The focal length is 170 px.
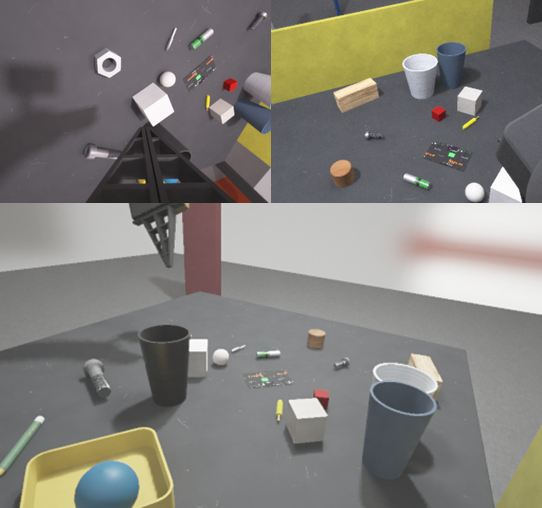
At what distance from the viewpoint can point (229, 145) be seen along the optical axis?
697 mm

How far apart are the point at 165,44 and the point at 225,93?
278 millimetres

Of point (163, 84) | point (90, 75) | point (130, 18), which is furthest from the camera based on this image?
point (163, 84)

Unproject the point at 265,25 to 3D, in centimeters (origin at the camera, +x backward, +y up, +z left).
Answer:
(-40.5, 18.5, -31.3)

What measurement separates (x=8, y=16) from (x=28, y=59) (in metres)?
0.055

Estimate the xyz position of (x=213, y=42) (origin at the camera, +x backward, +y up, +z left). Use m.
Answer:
(-0.363, 0.129, -0.168)

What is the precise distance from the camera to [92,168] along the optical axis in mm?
412

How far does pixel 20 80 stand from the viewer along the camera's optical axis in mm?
242

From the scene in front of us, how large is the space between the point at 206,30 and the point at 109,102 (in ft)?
0.800

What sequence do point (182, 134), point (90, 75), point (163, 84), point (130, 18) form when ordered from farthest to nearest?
point (182, 134), point (163, 84), point (90, 75), point (130, 18)

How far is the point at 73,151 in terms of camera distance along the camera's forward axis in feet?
1.171

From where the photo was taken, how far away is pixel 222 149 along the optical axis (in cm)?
69.2

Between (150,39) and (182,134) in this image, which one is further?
(182,134)

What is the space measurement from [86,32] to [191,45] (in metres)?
0.203

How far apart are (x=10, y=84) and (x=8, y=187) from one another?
0.760ft

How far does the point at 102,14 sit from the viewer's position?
24.3 centimetres

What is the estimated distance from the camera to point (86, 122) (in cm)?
33.2

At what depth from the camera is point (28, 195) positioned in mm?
369

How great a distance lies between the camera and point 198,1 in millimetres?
297

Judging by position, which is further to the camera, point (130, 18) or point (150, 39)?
point (150, 39)

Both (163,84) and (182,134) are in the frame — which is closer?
(163,84)

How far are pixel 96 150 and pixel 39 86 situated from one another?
17.3 centimetres

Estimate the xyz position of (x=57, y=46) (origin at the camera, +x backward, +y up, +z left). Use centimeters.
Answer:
(-24.0, 8.0, 11.3)
